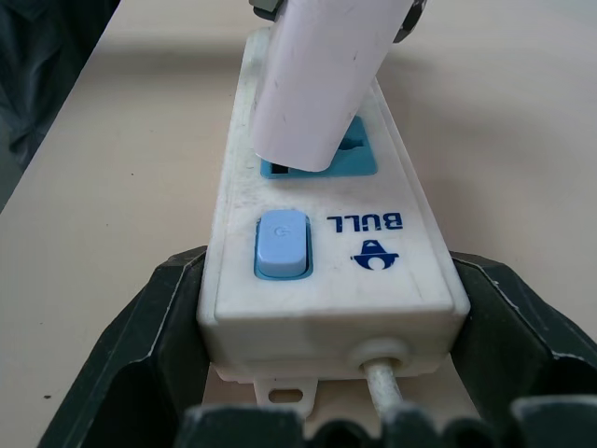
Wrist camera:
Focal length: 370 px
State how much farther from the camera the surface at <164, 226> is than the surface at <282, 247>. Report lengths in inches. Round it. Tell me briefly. The depth of the surface at <164, 226> exceeds that of the surface at <282, 247> by 2 inches.
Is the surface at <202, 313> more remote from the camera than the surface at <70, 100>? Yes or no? no
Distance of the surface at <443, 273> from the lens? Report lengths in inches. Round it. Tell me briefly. The surface at <443, 273> has a depth from the camera of 3 inches.
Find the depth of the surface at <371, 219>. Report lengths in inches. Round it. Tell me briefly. The surface at <371, 219> has a depth from the camera of 3 inches.
